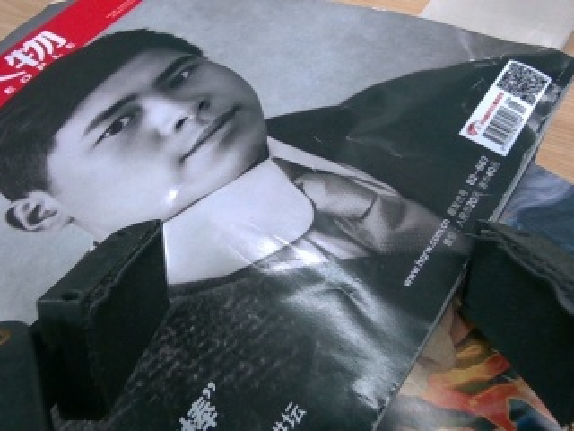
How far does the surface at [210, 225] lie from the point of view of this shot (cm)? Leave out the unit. 10.0
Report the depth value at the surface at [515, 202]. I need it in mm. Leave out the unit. 112
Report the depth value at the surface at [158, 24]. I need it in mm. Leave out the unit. 195
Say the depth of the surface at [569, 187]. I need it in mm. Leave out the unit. 114
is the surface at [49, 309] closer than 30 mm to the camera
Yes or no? No.
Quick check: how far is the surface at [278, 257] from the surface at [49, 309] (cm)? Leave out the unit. 4.7
